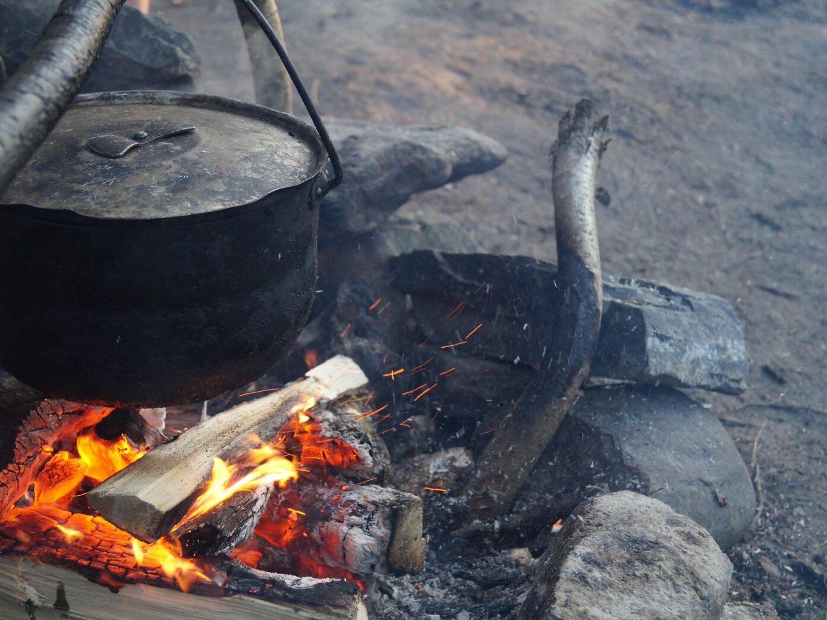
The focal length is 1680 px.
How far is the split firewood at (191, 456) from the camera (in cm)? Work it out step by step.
Edges: (110, 522), (352, 361)
Actual span ≈ 26.7 cm
Span in pixels = √((352 - 110)² + (522 - 361)²) = 291 px
Distance = focal length · actual span / span in pixels = 1680 · 26.7 / 291 = 154.1 cm
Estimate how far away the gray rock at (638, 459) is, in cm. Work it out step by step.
Edges: (519, 491), (756, 509)
Actual span ≈ 25.1 cm
Span in pixels = √((756 - 519)² + (509 - 491)²) = 238 px
Distance = focal length · actual span / span in pixels = 1680 · 25.1 / 238 = 177.2 cm
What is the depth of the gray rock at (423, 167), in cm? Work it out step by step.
Edges: (335, 147), (508, 154)
Actual span ≈ 24.6 cm
Span in pixels = √((508 - 335)² + (154 - 147)²) = 173 px
Distance = focal length · actual span / span in pixels = 1680 · 24.6 / 173 = 238.9 cm
